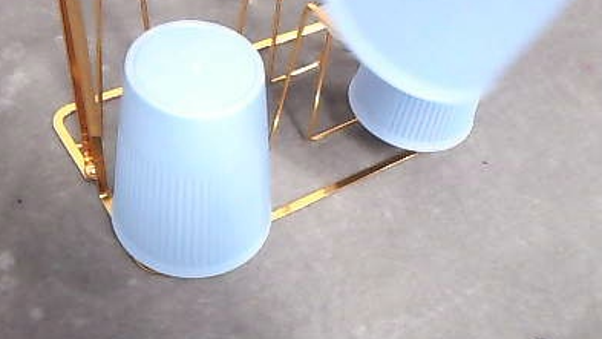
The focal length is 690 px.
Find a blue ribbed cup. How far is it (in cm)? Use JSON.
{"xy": [190, 217], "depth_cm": 31.9}
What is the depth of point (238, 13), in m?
0.51
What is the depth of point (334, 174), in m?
0.46
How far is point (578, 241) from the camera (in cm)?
47.5
